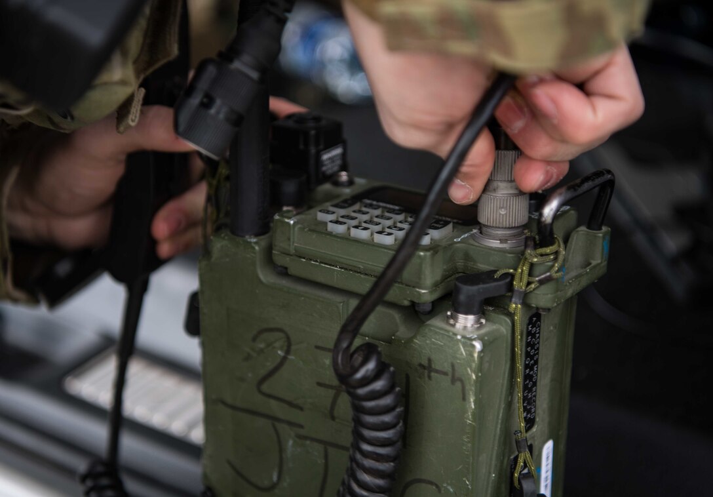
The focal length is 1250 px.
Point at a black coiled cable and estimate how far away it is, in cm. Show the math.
Location: (369, 358)
Edges: (343, 496), (500, 73)
Size in the image = sqrt((500 - 343)^2 + (496 - 73)^2) = 451 px
True size ≈ 18.7 cm
Depth = focal length * true size / size in the image = 1250 * 18.7 / 451 = 51.8 cm
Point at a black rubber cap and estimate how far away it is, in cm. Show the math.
Location: (478, 291)
Edges: (453, 303), (512, 275)
Size in the image = sqrt((512 - 453)^2 + (303 - 275)^2) = 65 px
True size ≈ 2.7 cm
Depth = focal length * true size / size in the image = 1250 * 2.7 / 65 = 51.9 cm
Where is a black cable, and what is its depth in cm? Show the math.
Location: (124, 347)
Edges: (101, 495), (139, 278)
Size in the image = sqrt((139 - 101)^2 + (495 - 278)^2) = 220 px
True size ≈ 12.4 cm
Depth = focal length * true size / size in the image = 1250 * 12.4 / 220 = 70.5 cm
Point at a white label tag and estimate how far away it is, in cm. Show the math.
Location: (547, 469)
Edges: (544, 496), (550, 440)
Size in the image = sqrt((550 - 544)^2 + (496 - 440)^2) = 56 px
True size ≈ 2.6 cm
Depth = focal length * true size / size in the image = 1250 * 2.6 / 56 = 58.0 cm
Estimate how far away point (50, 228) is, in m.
0.778
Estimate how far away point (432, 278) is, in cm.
53.5
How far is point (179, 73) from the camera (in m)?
0.675
